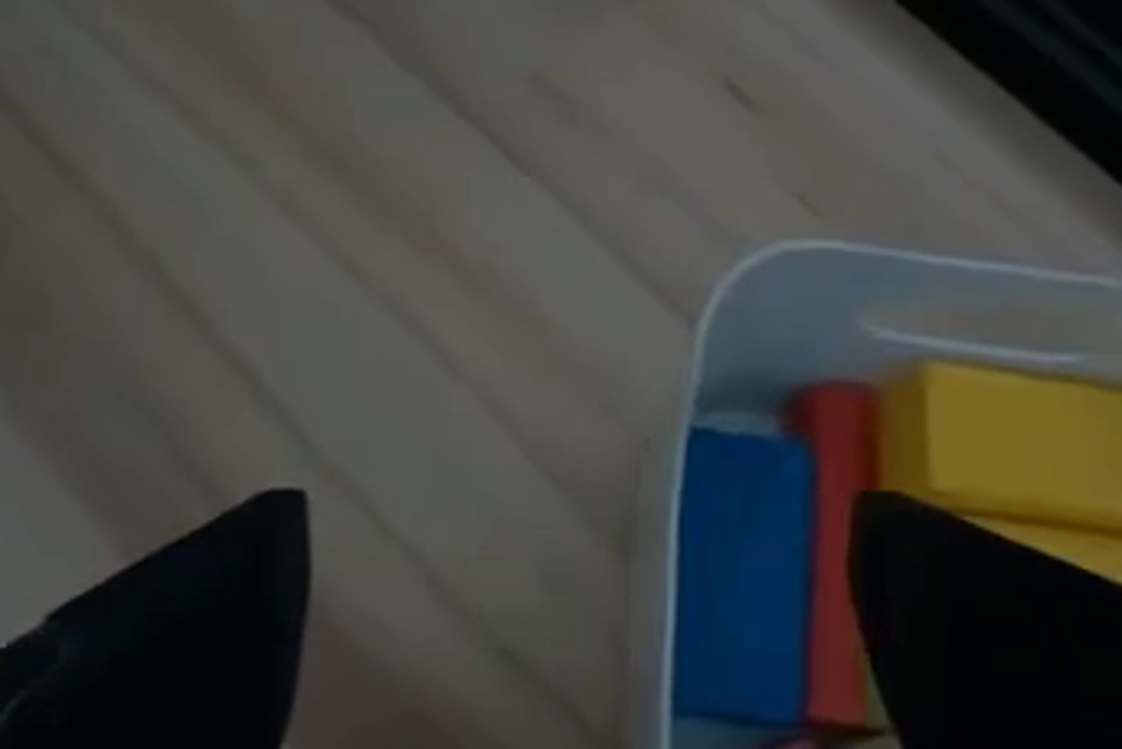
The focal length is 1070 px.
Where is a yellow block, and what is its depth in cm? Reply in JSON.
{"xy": [1018, 446], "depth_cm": 22.7}
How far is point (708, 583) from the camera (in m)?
0.231
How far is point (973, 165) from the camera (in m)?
0.314
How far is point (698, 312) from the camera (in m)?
0.288
